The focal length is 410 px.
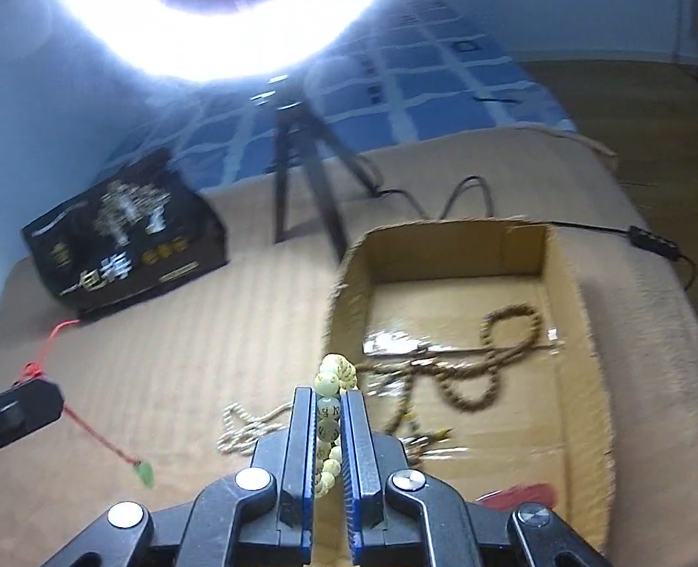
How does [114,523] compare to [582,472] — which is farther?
[582,472]

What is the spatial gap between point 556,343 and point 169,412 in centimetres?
34.2

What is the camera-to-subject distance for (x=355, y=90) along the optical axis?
72.8cm

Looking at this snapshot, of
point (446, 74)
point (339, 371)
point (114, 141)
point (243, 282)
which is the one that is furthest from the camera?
point (114, 141)

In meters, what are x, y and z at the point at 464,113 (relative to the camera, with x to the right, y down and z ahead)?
(0.181, -0.262, 0.576)

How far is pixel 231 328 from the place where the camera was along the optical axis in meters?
0.394

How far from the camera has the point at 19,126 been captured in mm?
617

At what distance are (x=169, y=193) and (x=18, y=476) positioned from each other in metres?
0.383

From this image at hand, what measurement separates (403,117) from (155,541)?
64.1cm

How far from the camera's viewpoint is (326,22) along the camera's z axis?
0.824ft

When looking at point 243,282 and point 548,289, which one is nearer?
point 548,289

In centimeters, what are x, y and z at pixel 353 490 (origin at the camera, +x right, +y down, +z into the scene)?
(0.1, 4.2, 7.6)

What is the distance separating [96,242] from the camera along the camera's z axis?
1.330 ft

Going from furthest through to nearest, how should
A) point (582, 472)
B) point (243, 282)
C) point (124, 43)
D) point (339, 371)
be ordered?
point (243, 282) > point (124, 43) > point (582, 472) > point (339, 371)

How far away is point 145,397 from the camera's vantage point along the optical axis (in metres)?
0.359

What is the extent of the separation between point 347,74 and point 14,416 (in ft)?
2.810

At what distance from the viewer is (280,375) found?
0.344 metres

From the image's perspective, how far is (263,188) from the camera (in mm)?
543

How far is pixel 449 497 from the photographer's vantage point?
74 millimetres

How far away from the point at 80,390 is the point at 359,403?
422 millimetres

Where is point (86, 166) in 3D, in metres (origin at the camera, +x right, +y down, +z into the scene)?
(-0.647, -0.297, 0.835)

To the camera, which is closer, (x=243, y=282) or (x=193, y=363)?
(x=193, y=363)

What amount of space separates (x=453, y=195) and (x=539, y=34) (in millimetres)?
1414
